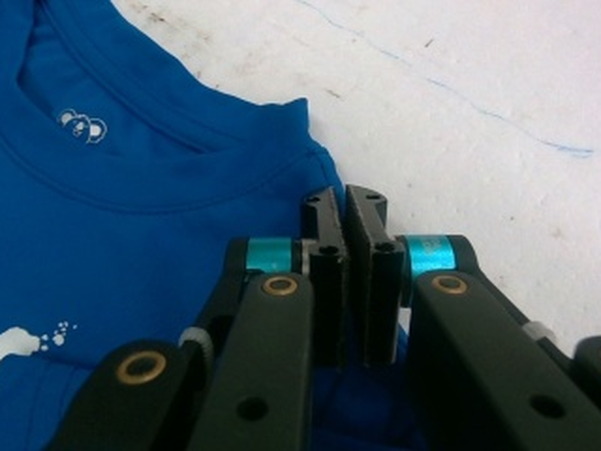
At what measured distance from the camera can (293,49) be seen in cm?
14.4

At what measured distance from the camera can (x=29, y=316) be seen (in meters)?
0.109

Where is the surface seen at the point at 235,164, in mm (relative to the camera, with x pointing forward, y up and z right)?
(118, 18, -19)

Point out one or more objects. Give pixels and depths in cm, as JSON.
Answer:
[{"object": "collar", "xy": [134, 141], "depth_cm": 12.7}]

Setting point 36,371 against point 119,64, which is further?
point 119,64

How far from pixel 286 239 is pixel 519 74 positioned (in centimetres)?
10.2

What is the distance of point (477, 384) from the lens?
0.052 m

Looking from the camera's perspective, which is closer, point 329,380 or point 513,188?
point 329,380

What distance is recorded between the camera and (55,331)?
107 millimetres

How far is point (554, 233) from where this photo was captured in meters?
0.112

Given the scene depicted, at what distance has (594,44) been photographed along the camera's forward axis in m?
0.137

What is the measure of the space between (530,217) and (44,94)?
0.159 meters

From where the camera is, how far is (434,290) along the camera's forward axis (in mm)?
72

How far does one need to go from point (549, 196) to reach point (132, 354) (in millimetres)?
115

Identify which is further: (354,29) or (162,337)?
(354,29)

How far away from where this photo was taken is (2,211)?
0.121 meters

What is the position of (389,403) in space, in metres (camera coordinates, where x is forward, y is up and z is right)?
(0.085, -0.037, 0.019)

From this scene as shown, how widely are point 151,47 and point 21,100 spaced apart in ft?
0.154
